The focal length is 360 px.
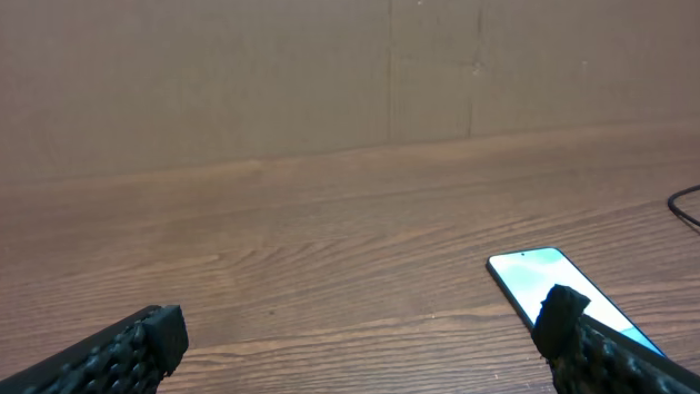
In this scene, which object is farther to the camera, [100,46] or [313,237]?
[100,46]

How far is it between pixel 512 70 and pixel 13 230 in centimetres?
77.3

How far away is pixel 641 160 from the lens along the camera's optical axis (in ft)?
1.754

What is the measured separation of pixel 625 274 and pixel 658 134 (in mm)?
430

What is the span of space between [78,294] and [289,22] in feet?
1.437

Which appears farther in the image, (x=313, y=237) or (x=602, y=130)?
(x=602, y=130)

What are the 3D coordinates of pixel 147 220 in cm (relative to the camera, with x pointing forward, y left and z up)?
(47.1, 26.6, -3.1)

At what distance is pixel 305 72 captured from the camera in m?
0.569

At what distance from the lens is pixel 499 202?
0.457 metres

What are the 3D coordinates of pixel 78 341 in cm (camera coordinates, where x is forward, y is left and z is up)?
(30.6, 23.4, -12.4)

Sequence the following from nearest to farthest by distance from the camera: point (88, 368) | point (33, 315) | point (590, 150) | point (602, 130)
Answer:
1. point (88, 368)
2. point (33, 315)
3. point (590, 150)
4. point (602, 130)

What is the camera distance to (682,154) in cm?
54.5

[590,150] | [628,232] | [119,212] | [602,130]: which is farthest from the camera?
[602,130]

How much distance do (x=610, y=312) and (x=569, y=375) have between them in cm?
27.1

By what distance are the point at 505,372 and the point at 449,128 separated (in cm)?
45.7

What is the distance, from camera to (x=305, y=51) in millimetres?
556

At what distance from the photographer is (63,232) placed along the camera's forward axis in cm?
45.9

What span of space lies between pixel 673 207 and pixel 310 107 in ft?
1.653

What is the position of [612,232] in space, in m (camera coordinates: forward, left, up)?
(0.392, -0.287, -0.038)

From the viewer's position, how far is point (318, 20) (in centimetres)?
53.8

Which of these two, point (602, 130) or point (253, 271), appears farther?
point (602, 130)

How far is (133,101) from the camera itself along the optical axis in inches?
22.00

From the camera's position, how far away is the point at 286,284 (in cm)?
35.2
